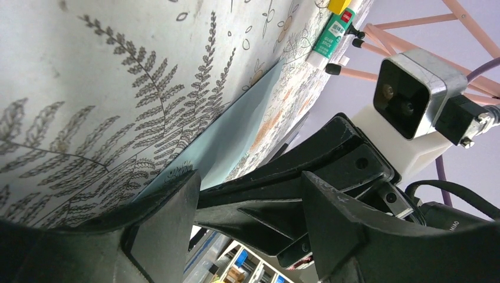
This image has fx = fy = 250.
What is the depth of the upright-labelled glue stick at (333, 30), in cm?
25.0
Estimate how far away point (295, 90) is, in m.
0.317
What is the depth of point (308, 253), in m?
0.168
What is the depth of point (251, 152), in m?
0.294
